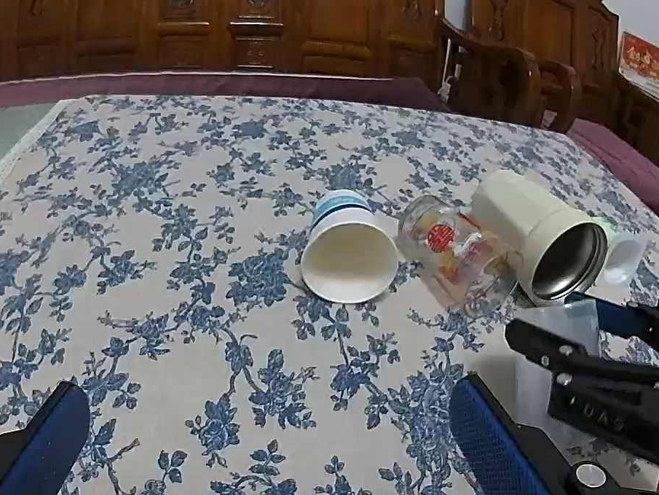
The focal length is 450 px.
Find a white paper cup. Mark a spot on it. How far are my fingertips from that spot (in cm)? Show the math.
Where the fingertips would meet: pixel (269, 373), depth: about 13.1 cm
White paper cup: pixel (350, 252), depth: about 32.5 cm
Ahead = object depth - fingertip depth = 32.5 - 13.1 = 19.4 cm
Right of the fingertips: about 5.9 cm
Down from the fingertips: about -3.8 cm
Distance = sqrt(ahead^2 + right^2 + down^2) = sqrt(19.4^2 + 5.9^2 + (-3.8)^2) = 20.6 cm
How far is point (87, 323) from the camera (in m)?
0.305
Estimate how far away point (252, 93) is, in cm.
108.0
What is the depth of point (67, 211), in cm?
41.5
